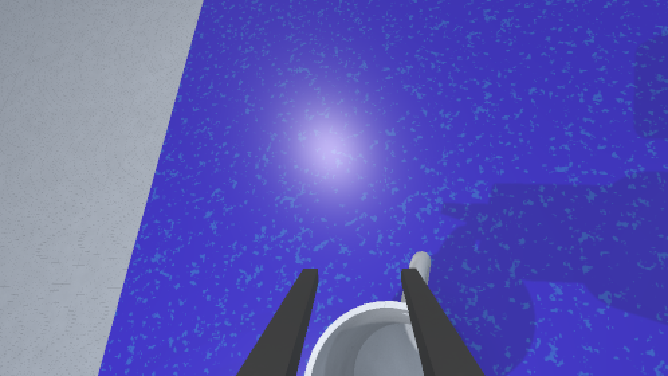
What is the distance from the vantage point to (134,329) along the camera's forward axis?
30.9 cm

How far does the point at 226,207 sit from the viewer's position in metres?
0.338

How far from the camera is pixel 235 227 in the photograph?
1.073ft

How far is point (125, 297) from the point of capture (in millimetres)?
324

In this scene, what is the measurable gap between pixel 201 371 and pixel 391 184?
21.3 cm

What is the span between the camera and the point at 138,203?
4.954 feet

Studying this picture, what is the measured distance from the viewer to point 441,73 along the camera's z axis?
344 mm

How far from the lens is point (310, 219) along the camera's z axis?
1.024 ft

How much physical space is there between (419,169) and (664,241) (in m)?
0.186

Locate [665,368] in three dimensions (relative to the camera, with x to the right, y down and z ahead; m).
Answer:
(0.214, 0.116, 0.206)

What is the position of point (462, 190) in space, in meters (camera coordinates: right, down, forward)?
(0.108, 0.002, 0.290)

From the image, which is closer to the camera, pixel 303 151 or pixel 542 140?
pixel 542 140

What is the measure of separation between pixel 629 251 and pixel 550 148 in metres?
0.098

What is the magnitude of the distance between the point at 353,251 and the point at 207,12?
365 mm

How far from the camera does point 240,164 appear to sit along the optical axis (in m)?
0.355

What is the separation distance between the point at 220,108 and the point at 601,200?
36.5cm

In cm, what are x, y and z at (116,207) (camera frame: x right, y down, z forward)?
(-88.7, 8.3, 152.9)

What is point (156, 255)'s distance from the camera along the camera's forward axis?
1.097 ft

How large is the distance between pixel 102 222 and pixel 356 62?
1511 mm
